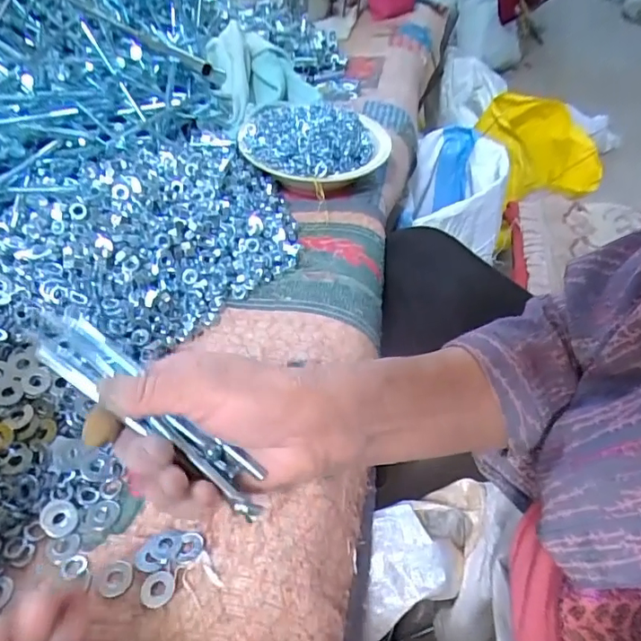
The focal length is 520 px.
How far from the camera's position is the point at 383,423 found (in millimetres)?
284

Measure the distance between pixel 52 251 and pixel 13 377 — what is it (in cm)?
10.8

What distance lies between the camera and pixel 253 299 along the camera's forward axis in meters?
0.45

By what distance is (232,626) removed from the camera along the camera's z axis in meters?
0.27

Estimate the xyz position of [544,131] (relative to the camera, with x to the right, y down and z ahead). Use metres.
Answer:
(0.500, -0.421, 1.158)

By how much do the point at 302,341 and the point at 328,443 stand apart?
0.15m

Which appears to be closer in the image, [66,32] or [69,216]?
[69,216]

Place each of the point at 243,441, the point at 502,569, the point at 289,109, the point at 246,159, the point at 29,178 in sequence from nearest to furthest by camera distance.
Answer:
the point at 243,441 < the point at 502,569 < the point at 29,178 < the point at 246,159 < the point at 289,109

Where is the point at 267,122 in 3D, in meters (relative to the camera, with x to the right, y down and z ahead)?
(-0.061, -0.228, 0.597)

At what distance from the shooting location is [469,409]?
0.31m

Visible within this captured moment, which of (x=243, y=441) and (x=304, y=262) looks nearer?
(x=243, y=441)

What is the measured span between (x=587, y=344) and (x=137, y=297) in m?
0.32

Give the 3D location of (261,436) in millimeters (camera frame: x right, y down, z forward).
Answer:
(-29, 58, 258)

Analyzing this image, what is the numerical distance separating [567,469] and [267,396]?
161 mm

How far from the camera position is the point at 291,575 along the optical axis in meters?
0.29

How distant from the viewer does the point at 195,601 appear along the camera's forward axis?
0.907ft

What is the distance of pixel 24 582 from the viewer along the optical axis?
0.28m

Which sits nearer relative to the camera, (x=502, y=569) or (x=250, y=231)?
(x=502, y=569)

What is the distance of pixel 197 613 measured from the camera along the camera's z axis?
0.893ft

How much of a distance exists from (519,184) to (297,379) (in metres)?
0.98

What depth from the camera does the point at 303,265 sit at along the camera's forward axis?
48.0cm

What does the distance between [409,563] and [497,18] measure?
2101 mm

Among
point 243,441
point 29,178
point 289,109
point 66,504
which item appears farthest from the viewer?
point 289,109
